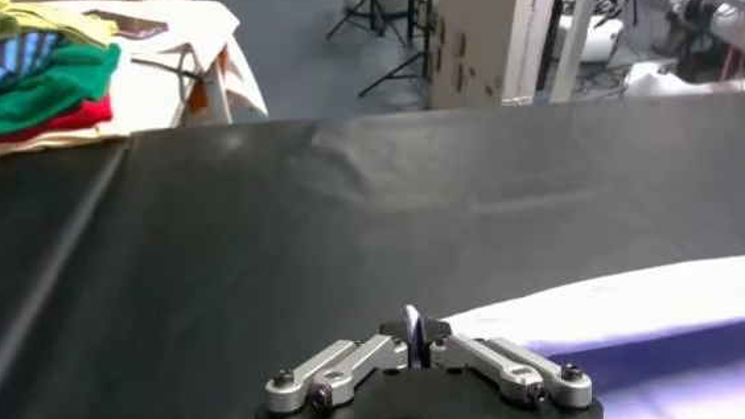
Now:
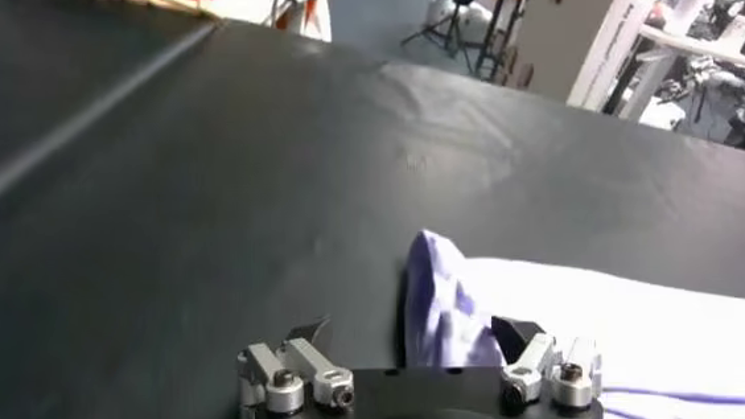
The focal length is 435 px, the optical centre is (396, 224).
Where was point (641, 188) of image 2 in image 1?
[608, 192]
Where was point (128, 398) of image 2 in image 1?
out of view
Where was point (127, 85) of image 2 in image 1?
[47, 278]
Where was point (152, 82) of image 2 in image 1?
[74, 262]
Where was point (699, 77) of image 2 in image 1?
out of view
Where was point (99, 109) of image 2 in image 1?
[24, 326]
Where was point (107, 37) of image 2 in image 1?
[11, 216]
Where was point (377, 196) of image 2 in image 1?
[345, 324]
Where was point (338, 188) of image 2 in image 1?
[303, 331]
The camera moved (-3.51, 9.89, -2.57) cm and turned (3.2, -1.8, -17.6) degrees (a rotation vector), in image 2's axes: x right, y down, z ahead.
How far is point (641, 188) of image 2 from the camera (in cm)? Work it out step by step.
Same point in image 1: (608, 192)
Lens distortion: small
With the camera's turn undone = (608, 192) rotated by (-3.2, 1.8, 17.6) degrees = (621, 284)
Shift in y = 284 - 188 = 96 px
Pixels from centre = 284 - 224 = 60 px
Depth = (focal length * move down - pixels from centre * move ahead) / shift = (435 * 9.89 - 60 * (-2.57)) / 96 = (4302.15 - (-154.2)) / 96 = 4456.35 / 96 = 46.4 cm
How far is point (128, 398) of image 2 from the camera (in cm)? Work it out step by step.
Same point in image 1: out of view, so can't triangulate
Depth by eye ≈ 18.4 cm
